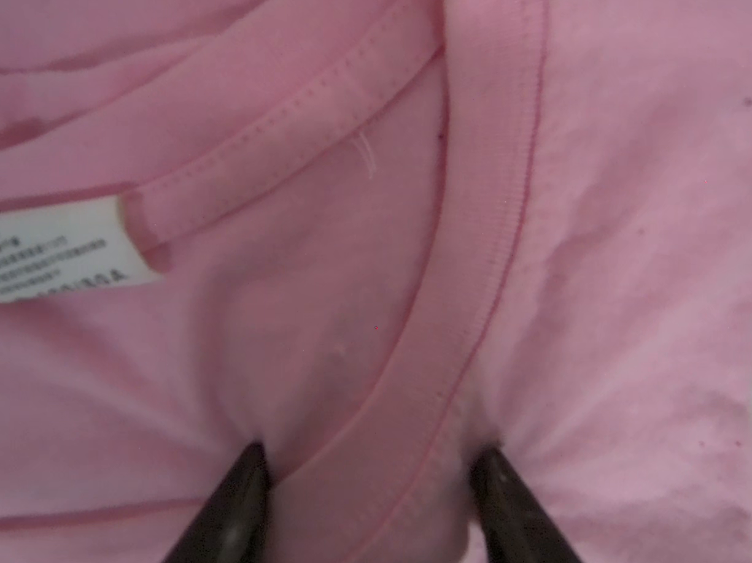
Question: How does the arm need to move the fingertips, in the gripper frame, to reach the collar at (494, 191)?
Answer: To get to the collar at (494, 191): 0.023 m right, 0.058 m up and 0.013 m forward.

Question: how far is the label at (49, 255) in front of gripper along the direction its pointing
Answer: 0.007 m.

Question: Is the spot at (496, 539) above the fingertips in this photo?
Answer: No.

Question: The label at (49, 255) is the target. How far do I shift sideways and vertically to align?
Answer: Jog 0.063 m left and 0.049 m up.

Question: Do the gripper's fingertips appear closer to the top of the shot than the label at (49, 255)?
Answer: No.

